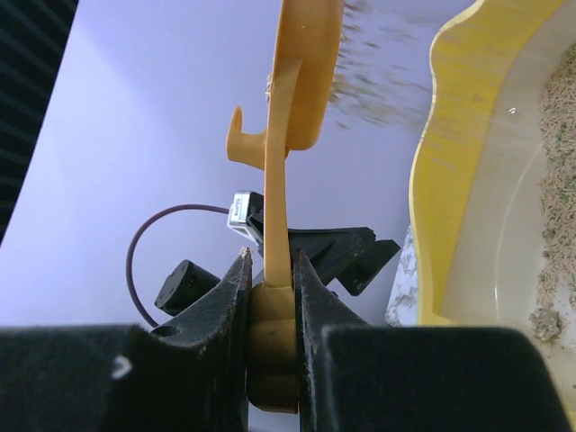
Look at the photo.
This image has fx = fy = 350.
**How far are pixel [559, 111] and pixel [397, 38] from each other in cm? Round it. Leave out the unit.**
63

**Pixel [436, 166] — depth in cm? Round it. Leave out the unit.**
33

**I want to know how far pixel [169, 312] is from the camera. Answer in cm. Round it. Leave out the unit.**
36

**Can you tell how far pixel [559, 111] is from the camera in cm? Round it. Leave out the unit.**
32

